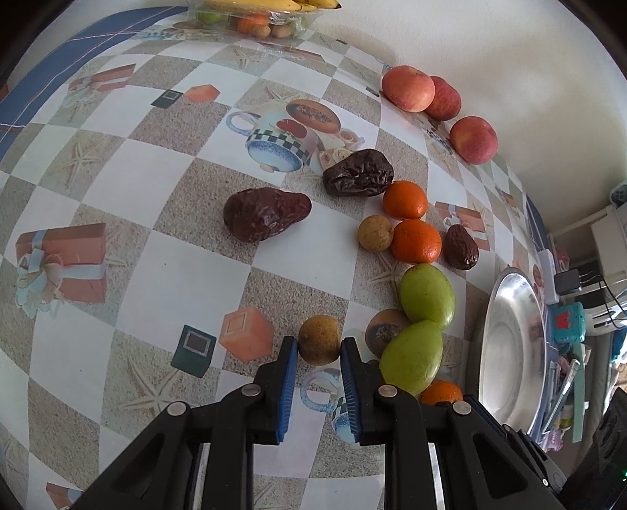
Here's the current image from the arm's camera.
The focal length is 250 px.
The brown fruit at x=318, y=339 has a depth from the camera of 11.7cm.
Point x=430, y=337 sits 13.4cm from the camera.
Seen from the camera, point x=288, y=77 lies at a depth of 21.5cm.
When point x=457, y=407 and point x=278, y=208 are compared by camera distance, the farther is point x=278, y=208.
